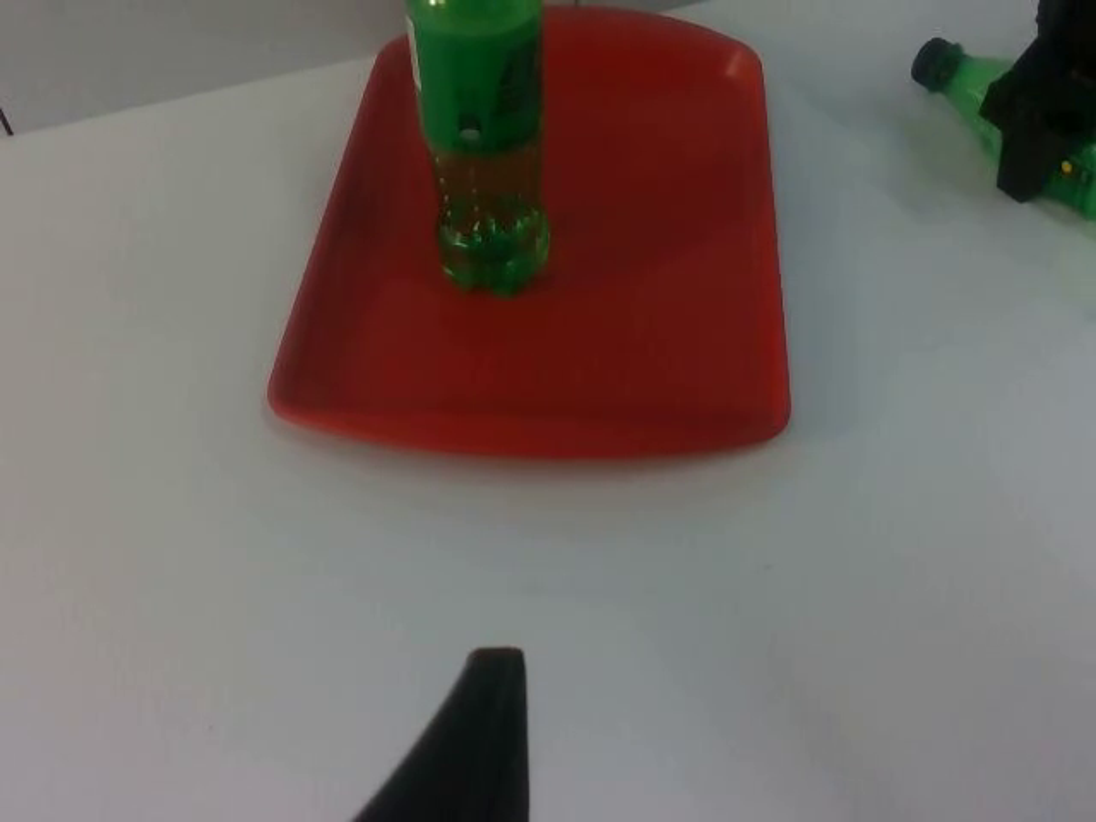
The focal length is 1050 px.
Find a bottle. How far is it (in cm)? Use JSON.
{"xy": [473, 47], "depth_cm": 45.4}
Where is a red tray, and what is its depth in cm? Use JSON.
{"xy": [644, 346], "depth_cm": 54.6}
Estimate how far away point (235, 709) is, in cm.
42.2
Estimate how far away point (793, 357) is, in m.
0.544
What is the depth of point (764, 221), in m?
0.602
